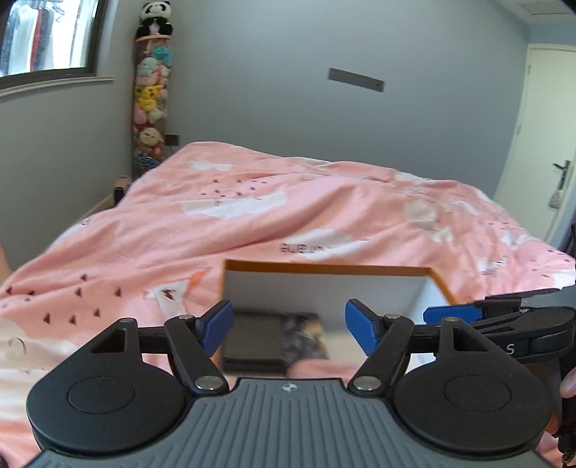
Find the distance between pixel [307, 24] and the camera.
Pixel [307, 24] appears at a camera distance of 58.5 inches.
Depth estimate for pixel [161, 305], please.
Pixel [161, 305] appears at a camera distance of 12.9 inches.
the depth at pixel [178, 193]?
The distance between the camera and pixel [178, 193] comes out to 25.8 inches.
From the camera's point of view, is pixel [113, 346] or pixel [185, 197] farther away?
Looking at pixel [185, 197] and pixel [113, 346], the one further back is pixel [185, 197].
